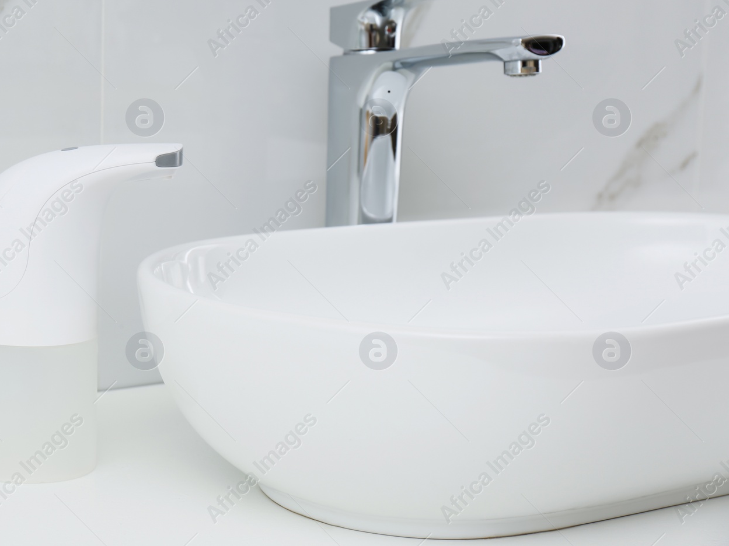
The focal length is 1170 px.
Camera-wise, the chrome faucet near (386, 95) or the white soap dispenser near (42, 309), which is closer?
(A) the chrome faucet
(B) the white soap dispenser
B
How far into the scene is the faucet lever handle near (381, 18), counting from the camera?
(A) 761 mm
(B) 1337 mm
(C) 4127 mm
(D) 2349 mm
A
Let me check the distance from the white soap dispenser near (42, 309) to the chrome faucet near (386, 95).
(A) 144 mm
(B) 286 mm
B
